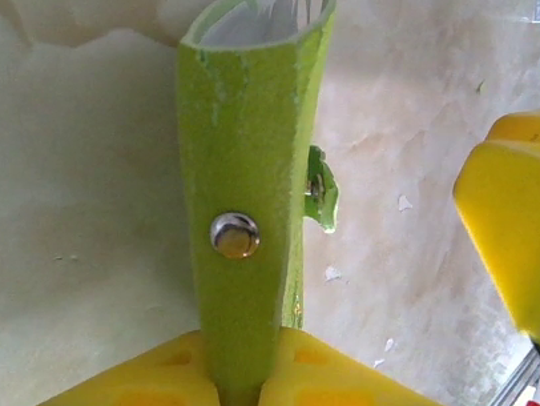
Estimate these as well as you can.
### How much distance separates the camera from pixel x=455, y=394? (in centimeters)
roughly 37.7 centimeters

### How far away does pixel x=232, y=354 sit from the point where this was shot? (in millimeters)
roughly 72 millimeters

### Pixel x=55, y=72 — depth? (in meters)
roughly 0.087 meters

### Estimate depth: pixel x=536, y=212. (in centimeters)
roughly 10.0 centimeters

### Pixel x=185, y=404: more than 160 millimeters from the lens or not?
nope

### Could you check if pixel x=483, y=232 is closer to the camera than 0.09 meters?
nope

